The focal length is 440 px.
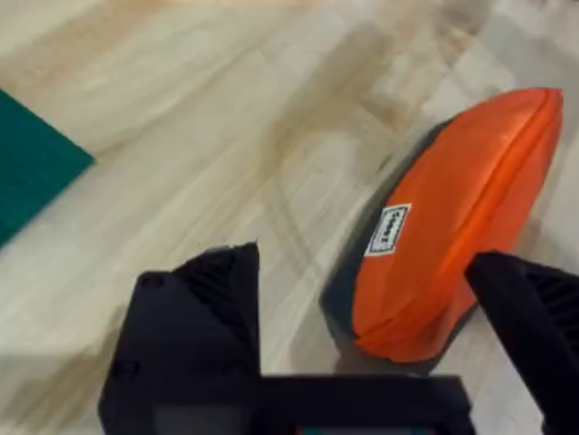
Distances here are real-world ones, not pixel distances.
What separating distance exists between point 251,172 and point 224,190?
0.080 feet

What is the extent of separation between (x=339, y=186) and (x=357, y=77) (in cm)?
11.0

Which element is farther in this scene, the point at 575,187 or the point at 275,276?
the point at 575,187

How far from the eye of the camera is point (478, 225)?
0.776 ft

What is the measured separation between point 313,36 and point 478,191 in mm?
207

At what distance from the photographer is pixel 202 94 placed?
1.002 ft

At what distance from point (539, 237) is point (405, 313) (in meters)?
0.208

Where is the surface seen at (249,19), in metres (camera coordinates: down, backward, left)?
(-0.158, -0.352, 0.033)

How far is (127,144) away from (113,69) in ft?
0.189

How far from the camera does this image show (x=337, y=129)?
340mm

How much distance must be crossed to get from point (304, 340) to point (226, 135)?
0.144 metres

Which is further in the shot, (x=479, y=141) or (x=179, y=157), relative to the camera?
(x=179, y=157)

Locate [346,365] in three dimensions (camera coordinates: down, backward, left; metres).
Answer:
(0.089, -0.267, -0.034)

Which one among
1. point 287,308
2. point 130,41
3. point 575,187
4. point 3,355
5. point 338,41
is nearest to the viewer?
point 3,355

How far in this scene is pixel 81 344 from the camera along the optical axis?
0.713 ft

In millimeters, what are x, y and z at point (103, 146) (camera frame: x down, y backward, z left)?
(-43, -262, 114)

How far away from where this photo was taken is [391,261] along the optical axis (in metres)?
0.252

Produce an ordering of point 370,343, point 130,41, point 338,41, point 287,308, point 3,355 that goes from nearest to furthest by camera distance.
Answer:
point 3,355 < point 370,343 < point 287,308 < point 130,41 < point 338,41

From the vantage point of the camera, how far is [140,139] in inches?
10.78

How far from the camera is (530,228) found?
0.375 m

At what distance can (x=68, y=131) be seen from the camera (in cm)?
25.8

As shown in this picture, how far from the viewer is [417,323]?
9.06 inches

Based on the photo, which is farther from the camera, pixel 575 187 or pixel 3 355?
pixel 575 187
